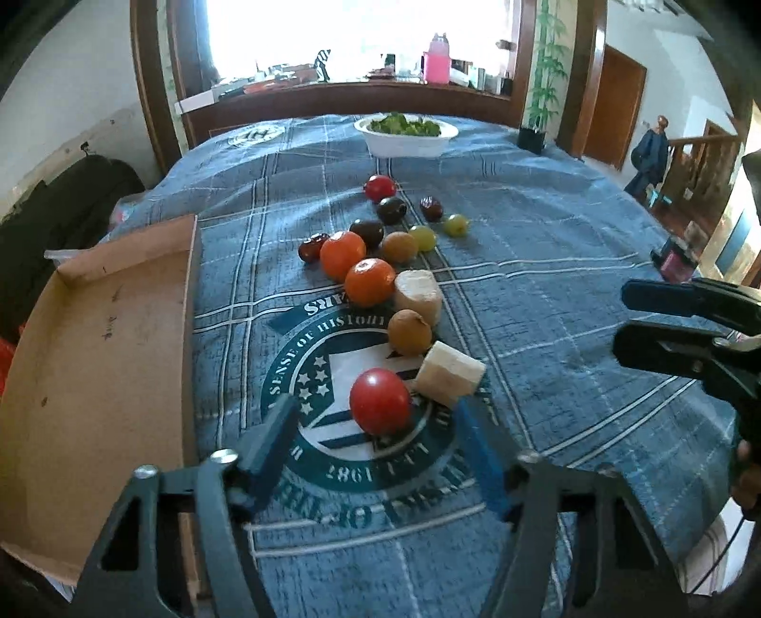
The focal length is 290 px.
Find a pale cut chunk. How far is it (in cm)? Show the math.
Position in the image: (450, 372)
Edges: (421, 363), (475, 391)
Size in pixels = sqrt((475 - 421)**2 + (391 - 363)**2) = 61 px
Actual size ~ 3.1 cm
Depth = focal length * actual size / size in pixels = 290 * 3.1 / 61 = 14.7 cm
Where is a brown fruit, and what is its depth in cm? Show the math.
Position in the image: (409, 332)
Edges: (392, 350), (424, 319)
Size in pixels = sqrt((424 - 392)**2 + (350 - 319)**2) = 45 px
Actual size ~ 2.6 cm
Depth = focal length * actual size / size in pixels = 290 * 2.6 / 45 = 16.8 cm
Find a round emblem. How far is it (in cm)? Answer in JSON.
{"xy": [333, 381], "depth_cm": 16.8}
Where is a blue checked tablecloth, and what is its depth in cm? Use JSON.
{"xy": [547, 285], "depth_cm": 22.0}
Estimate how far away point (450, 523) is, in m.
0.11
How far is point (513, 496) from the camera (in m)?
0.06
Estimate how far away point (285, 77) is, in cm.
71.8
